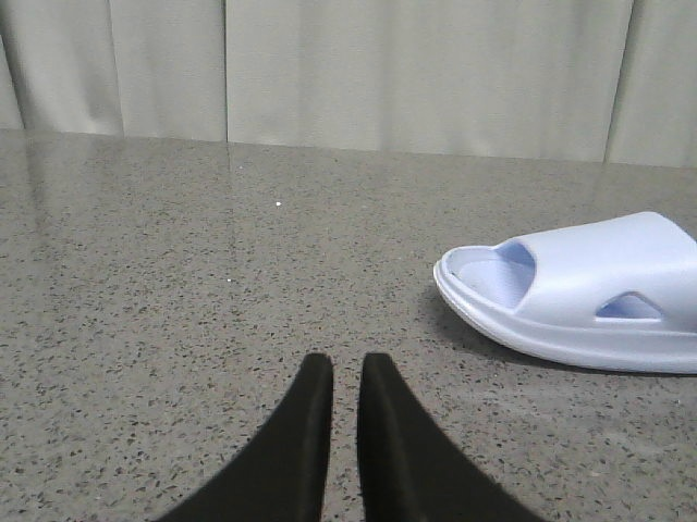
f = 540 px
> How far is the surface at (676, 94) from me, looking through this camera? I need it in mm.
584
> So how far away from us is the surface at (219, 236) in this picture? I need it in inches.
15.2
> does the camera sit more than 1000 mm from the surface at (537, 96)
No
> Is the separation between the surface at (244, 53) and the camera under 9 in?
No
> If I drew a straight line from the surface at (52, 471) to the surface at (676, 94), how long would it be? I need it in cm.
64.9
